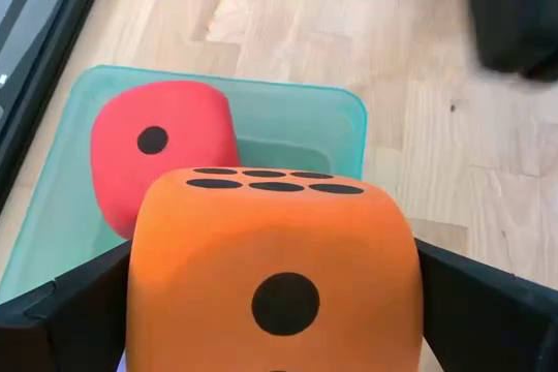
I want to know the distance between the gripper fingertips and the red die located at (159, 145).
8.6 cm

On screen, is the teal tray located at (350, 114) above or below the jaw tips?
above

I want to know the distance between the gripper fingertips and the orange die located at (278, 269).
3.6 cm

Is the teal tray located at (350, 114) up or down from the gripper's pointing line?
up

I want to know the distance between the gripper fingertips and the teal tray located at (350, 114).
18.4 cm

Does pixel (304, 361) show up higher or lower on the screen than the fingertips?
lower

